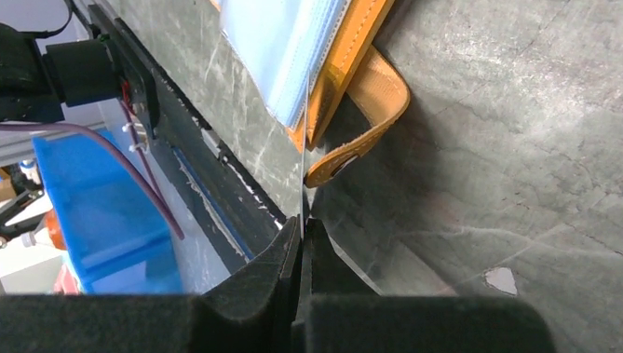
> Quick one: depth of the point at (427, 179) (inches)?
~5.0 inches.
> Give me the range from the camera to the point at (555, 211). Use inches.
~3.8 inches.
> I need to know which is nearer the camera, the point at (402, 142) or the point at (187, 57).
The point at (402, 142).
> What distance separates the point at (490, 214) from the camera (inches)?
~4.4 inches.
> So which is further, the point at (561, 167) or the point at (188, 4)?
The point at (188, 4).
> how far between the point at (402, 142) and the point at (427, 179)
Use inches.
~0.6 inches.
